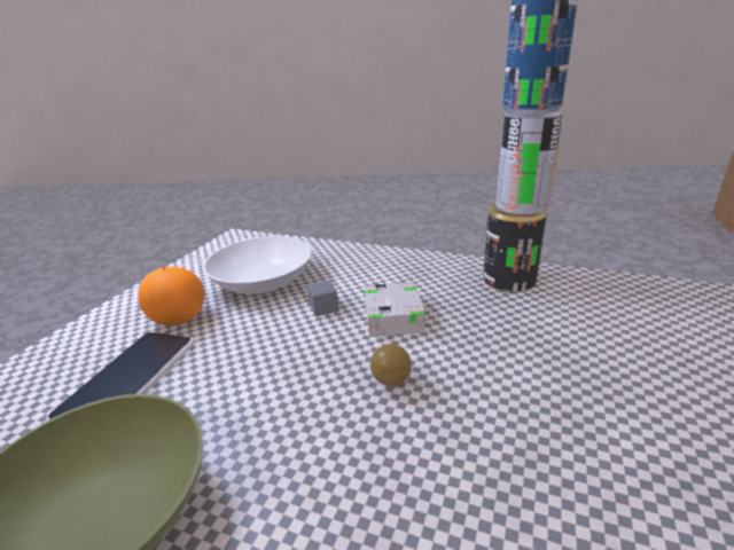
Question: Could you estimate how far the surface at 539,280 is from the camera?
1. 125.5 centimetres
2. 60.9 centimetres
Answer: 2

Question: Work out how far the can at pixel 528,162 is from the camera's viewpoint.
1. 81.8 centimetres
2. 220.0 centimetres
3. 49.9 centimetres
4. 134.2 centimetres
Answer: 3

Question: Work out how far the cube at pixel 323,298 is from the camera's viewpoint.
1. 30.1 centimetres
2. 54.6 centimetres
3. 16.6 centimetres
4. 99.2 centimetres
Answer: 2

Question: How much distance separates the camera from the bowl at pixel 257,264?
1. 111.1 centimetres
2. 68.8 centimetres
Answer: 2

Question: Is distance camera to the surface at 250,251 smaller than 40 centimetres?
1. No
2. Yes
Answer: 1

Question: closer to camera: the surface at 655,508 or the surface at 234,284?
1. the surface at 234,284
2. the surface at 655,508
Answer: 2

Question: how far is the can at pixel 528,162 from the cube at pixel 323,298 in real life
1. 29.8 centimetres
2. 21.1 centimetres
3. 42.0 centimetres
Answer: 1

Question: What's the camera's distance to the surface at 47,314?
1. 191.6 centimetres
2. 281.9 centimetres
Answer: 1

